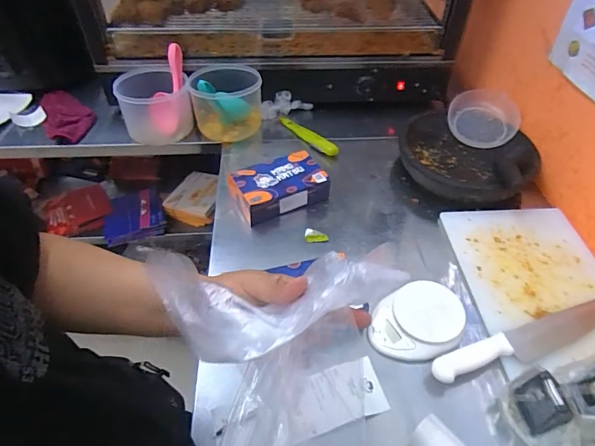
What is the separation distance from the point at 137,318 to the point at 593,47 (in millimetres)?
845

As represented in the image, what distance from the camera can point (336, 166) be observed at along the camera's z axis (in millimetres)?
966

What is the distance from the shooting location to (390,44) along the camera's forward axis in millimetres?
1067

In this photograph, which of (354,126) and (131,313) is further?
(354,126)

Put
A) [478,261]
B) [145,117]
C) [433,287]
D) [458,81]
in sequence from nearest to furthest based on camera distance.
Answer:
[433,287]
[478,261]
[145,117]
[458,81]

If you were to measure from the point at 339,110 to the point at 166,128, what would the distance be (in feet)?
1.456

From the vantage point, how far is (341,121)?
1105 mm

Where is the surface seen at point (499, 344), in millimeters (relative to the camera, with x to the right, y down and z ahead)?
(295, 177, 604)

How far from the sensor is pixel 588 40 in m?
0.723

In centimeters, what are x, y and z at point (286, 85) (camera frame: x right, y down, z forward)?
(-2.7, -35.3, 105.7)

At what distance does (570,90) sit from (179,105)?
838 millimetres

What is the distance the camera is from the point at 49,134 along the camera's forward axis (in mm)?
994

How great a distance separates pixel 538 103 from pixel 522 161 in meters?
0.158

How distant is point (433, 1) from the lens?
1.180m

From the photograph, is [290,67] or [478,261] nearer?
[478,261]

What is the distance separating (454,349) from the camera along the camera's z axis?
611 millimetres

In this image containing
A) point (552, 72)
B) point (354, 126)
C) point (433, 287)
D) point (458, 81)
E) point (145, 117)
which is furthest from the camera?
point (458, 81)

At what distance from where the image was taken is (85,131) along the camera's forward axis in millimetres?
1037

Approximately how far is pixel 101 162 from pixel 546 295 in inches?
54.23

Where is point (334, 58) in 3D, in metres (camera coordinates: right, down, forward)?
(0.094, -0.415, 1.035)

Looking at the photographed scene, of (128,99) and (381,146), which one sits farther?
(381,146)

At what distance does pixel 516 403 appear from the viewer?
565 millimetres

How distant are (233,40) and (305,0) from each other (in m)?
0.219
